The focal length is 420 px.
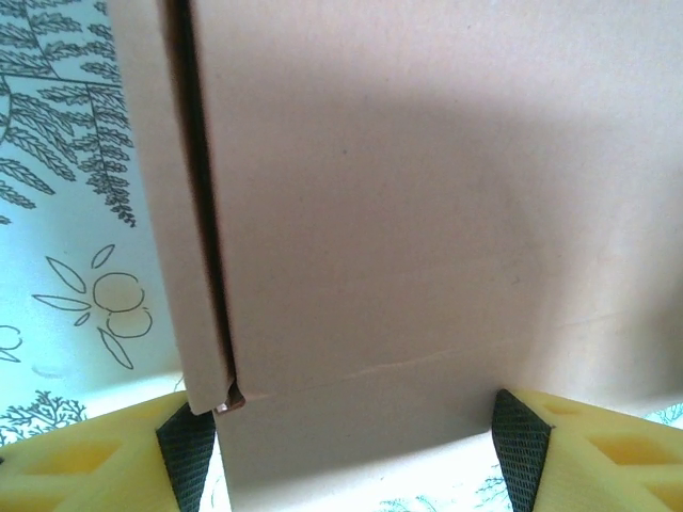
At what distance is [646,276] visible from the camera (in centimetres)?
9.5

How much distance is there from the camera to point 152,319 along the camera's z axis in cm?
10.0

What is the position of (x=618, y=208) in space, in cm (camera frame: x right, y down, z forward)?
(5.6, -1.0, 8.4)

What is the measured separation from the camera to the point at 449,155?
0.219ft

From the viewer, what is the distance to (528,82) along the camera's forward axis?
0.214 ft

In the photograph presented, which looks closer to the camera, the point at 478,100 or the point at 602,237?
the point at 478,100

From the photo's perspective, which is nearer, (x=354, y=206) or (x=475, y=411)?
(x=354, y=206)

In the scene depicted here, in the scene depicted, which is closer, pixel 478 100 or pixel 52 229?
pixel 478 100

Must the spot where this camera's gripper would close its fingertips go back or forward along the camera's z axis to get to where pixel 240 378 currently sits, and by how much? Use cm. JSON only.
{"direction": "back", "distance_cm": 2.1}

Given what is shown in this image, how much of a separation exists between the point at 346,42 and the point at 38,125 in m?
0.065

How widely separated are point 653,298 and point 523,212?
0.051 meters

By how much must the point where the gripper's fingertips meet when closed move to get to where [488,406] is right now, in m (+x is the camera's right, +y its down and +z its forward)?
(0.032, 0.001, 0.003)

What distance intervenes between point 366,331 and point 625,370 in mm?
79

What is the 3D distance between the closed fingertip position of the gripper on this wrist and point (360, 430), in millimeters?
6

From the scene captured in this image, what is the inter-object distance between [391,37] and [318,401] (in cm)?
6.3

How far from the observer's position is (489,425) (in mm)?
101

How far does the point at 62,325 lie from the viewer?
9.4cm

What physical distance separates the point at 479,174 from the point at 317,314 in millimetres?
36

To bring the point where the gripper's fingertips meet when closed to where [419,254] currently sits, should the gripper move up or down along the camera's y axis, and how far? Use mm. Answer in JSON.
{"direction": "up", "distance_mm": 35}

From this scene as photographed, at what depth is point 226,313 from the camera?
2.67 inches

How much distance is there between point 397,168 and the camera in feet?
0.212

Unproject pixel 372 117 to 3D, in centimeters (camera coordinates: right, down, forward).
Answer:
(0.4, -2.0, 6.0)

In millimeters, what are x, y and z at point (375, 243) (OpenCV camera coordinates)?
(5, -2, 68)

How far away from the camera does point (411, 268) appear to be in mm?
73
